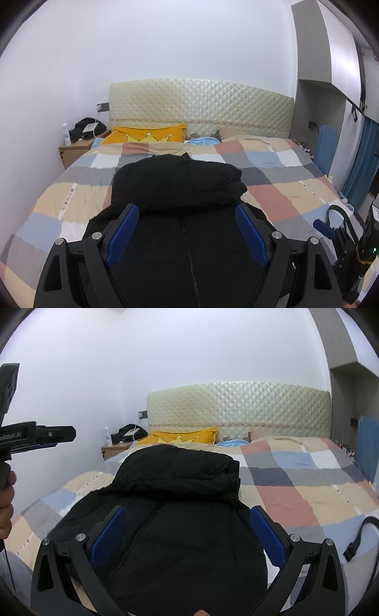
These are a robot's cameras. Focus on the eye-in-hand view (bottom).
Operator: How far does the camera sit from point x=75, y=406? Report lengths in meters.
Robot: In this image, the depth of point x=75, y=406 is roughly 1.00 m.
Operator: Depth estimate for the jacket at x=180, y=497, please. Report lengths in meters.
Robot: The photo places the jacket at x=180, y=497 at a depth of 0.42 m.
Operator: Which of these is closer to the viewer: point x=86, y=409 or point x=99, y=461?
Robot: Weighing point x=86, y=409 against point x=99, y=461 for camera distance, the nearer is point x=86, y=409.
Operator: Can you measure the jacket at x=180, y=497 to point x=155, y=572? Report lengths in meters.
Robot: A string stretched from the jacket at x=180, y=497 to point x=155, y=572 would measure 0.24 m.
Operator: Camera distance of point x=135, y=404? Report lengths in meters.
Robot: Point x=135, y=404 sits 1.52 m from the camera.
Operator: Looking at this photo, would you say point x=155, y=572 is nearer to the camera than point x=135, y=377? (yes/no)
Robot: yes
